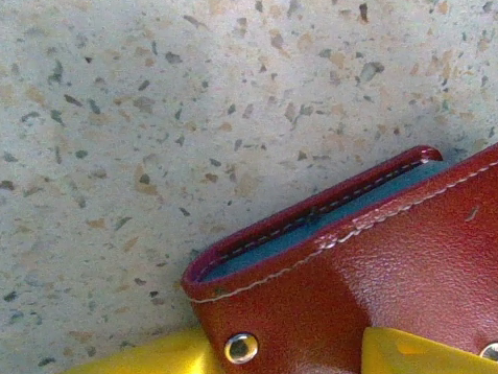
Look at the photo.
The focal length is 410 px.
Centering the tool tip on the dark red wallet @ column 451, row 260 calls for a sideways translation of 3.4 centimeters to the right.
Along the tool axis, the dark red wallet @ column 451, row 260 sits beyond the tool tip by 0.6 centimeters.
